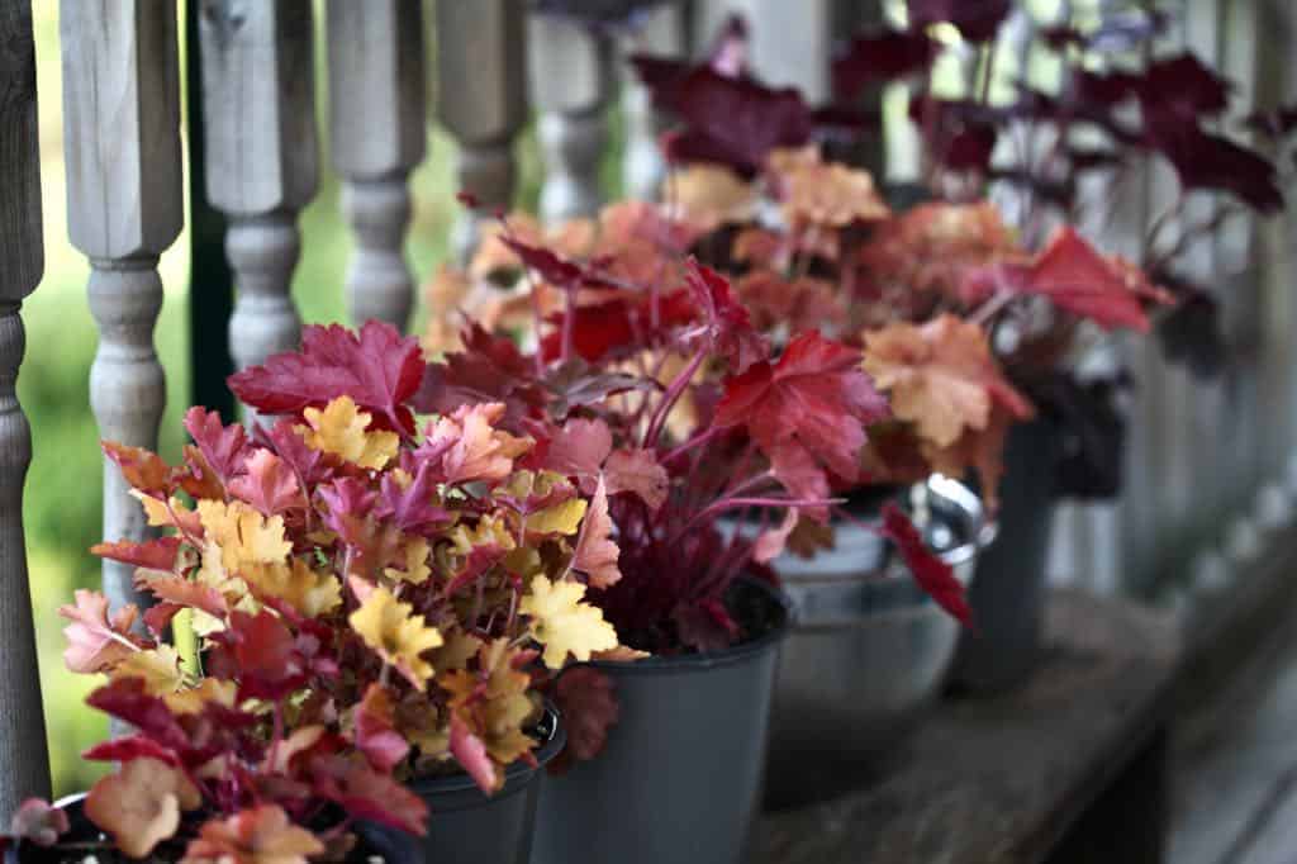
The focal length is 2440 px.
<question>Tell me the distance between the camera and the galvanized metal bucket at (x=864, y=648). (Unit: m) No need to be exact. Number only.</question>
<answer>1.6</answer>
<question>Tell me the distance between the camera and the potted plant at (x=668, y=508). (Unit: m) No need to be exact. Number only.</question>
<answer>1.4</answer>
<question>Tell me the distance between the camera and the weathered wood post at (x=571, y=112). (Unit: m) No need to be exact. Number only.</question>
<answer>1.9</answer>
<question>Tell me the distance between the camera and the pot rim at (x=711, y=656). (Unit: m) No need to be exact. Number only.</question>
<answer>1.3</answer>
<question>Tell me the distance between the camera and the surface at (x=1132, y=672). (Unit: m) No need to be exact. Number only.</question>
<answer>2.0</answer>
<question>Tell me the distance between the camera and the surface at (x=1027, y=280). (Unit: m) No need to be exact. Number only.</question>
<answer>1.5</answer>
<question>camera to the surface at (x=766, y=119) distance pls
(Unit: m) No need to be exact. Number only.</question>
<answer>1.7</answer>
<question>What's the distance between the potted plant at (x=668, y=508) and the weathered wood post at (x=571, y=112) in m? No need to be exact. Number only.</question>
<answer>0.7</answer>
